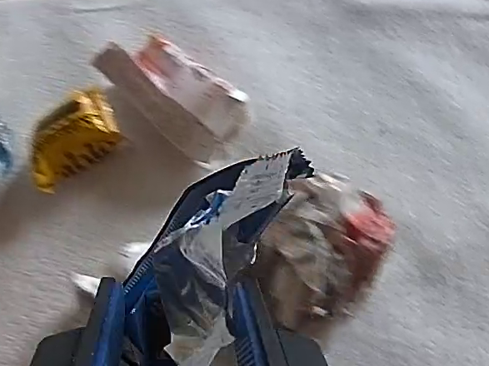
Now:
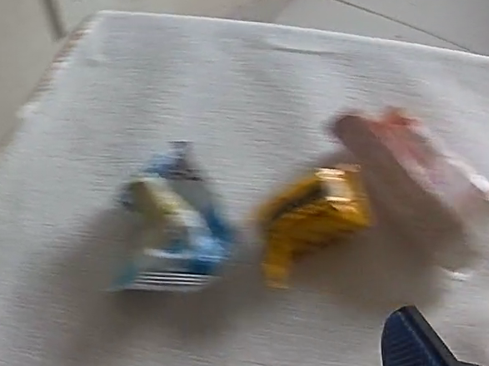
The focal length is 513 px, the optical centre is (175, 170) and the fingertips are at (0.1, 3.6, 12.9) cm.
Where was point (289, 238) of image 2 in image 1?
[51, 151]
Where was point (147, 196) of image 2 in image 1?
out of view
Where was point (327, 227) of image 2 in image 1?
[85, 140]
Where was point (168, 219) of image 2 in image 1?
out of view
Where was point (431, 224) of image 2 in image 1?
[176, 124]
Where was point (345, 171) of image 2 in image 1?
[91, 92]
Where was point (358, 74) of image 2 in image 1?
[143, 19]
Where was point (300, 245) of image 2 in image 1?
[66, 158]
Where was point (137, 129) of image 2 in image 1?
out of view
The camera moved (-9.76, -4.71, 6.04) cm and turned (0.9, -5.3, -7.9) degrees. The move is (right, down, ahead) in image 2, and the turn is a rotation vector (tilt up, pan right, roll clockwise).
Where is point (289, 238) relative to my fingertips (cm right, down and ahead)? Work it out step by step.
Same point in image 1: (51, 151)
Lens distortion: small
Without the rotation = (51, 151) rotated by (-0.9, 5.3, 7.9) degrees = (103, 146)
Disparity in x = 103 − 289 = -186 px
Pixels from centre = 103 − 175 = -72 px
Depth = (focal length × move right − pixels from centre × move ahead) / disparity = (513 × (-9.76) − (-72) × 6.04) / (-186) = (-5006.88 − (-434.88)) / (-186) = -4572 / (-186) = 24.6 cm
Right of the camera = (x − centre x) × depth / focal length = (289 − 175) × 24.6 / 513 = 5.5 cm
Down from the camera = (y − centre y) × depth / focal length = (238 − 170) × 24.6 / 513 = 3.3 cm
Offset = (right, down, depth) − fingertips = (5.5, 3.3, 24.6) − (0.1, 3.6, 12.9) = (5.4, -0.3, 11.7) cm
Would closing now pinch that exact spot? no
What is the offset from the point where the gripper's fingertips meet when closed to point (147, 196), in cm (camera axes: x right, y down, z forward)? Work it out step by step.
Same point in image 1: out of view, so can't triangulate
Depth ≈ 26.2 cm
Right of the camera = (x − centre x) × depth / focal length = (147 − 175) × 26.2 / 513 = -1.4 cm
Down from the camera = (y − centre y) × depth / focal length = (196 − 170) × 26.2 / 513 = 1.3 cm
Offset = (right, down, depth) − fingertips = (-1.4, 1.3, 26.2) − (0.1, 3.6, 12.9) = (-1.5, -2.3, 13.3) cm
Would closing now pinch that exact spot? no
